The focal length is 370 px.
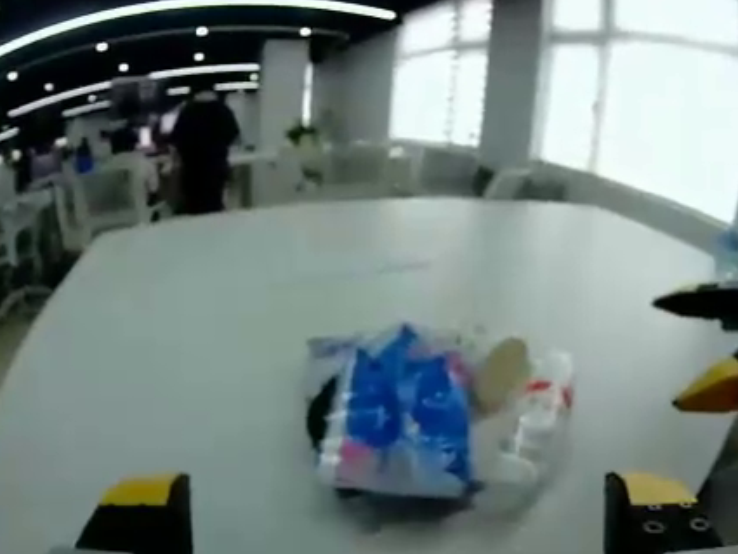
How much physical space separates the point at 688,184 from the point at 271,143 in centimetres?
536.1

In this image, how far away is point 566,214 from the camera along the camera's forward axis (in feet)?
4.677

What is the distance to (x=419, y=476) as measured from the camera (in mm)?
203

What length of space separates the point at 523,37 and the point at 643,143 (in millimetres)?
1467

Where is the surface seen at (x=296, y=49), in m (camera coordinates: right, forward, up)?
(-1.228, 5.104, 3.726)

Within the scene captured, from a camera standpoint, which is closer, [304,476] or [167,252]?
[304,476]

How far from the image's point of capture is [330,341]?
0.395 metres

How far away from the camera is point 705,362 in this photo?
39.6 centimetres

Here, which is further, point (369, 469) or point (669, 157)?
point (669, 157)

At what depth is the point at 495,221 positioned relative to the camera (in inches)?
43.58

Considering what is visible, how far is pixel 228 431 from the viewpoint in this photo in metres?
0.287

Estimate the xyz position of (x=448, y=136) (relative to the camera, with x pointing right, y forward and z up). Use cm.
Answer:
(83.2, 373.1, 154.0)

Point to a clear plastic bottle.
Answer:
(537, 419)

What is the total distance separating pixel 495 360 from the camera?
12.48 inches

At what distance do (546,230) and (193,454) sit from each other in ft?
3.685

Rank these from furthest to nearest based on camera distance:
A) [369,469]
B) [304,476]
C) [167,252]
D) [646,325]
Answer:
[167,252] > [646,325] > [304,476] > [369,469]

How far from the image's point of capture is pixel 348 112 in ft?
18.264

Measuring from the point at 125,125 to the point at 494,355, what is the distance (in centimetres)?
350.0
